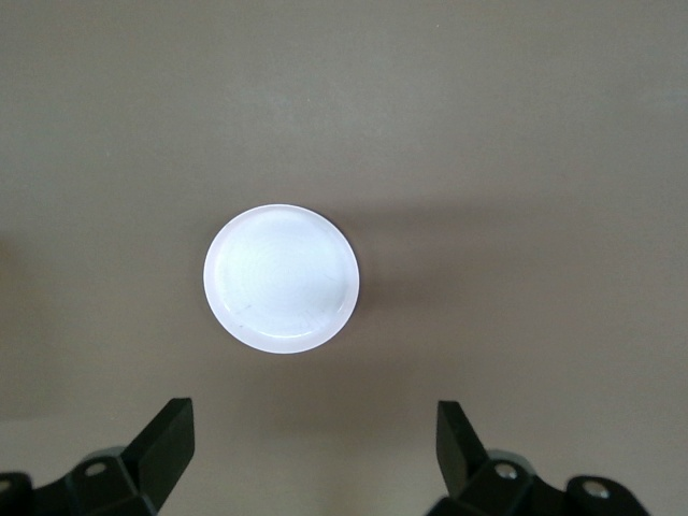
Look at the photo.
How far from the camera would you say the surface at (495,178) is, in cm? 48.7
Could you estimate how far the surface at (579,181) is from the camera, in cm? 48.8
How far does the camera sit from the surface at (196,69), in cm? 45.9
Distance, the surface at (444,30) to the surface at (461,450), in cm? 45.8
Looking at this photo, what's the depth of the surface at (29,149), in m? 0.478
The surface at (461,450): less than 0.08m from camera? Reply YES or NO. NO
